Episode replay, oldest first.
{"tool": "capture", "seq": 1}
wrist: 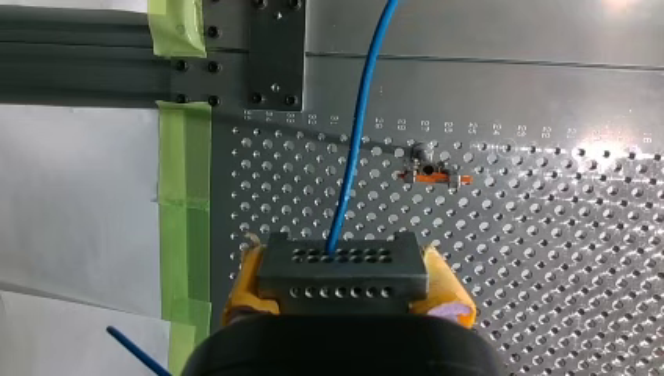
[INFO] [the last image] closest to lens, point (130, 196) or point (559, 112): Point (559, 112).
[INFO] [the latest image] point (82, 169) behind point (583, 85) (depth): 74 millimeters.
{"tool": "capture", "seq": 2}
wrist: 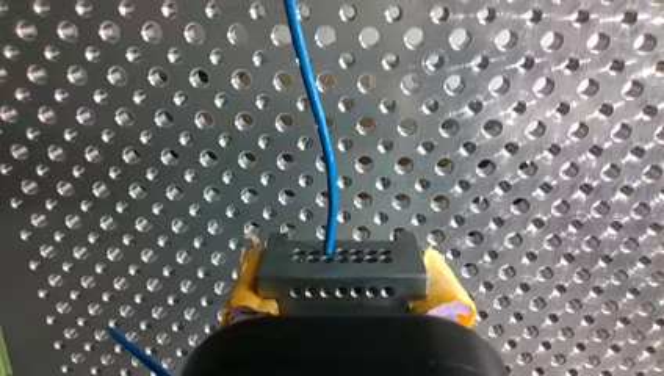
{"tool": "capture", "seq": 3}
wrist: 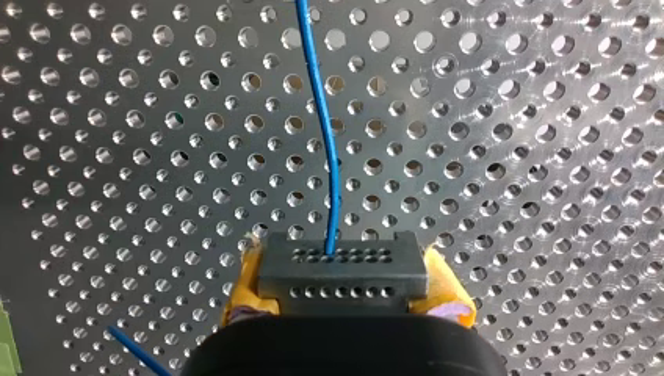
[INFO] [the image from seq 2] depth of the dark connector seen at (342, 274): 115 millimeters.
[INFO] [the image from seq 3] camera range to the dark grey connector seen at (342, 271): 113 millimeters.
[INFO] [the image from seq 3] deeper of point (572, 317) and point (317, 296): Point (572, 317).
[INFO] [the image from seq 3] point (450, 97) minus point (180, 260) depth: -50 millimeters.
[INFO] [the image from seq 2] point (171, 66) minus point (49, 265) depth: -53 millimeters.
